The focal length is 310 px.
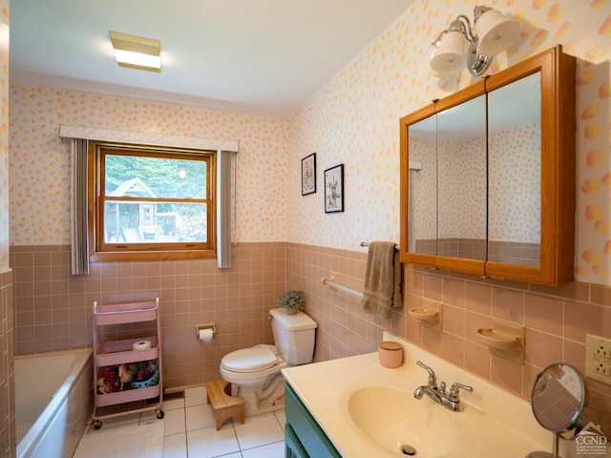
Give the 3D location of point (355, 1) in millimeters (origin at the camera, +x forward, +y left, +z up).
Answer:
(1470, -237, 1074)

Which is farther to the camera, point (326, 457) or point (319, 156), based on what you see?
point (319, 156)

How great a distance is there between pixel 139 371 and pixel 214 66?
7.72 feet

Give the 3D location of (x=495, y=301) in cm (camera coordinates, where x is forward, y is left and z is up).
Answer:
(108, -66, -25)

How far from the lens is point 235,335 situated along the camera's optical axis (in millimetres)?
2932

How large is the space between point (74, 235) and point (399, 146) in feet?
8.00

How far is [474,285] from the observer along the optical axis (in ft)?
3.79

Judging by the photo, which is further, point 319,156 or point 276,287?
point 276,287

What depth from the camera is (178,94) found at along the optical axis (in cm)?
255

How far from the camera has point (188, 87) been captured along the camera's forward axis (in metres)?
2.41

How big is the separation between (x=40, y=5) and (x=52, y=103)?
111 centimetres

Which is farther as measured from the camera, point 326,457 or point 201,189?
point 201,189

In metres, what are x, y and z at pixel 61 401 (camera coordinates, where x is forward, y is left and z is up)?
(1.79, 1.40, -0.99)

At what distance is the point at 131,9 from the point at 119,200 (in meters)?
1.56

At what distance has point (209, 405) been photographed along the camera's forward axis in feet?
8.29

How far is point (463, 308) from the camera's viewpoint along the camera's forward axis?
1.20 meters

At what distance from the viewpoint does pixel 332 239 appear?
7.34 feet

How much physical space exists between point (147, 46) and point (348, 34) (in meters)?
1.18

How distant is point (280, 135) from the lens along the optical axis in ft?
10.0

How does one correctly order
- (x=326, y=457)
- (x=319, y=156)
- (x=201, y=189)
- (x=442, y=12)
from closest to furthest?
(x=326, y=457), (x=442, y=12), (x=319, y=156), (x=201, y=189)

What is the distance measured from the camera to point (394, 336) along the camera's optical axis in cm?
158

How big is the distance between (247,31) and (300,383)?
1.80 metres

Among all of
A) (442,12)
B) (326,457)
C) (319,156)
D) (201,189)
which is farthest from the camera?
(201,189)
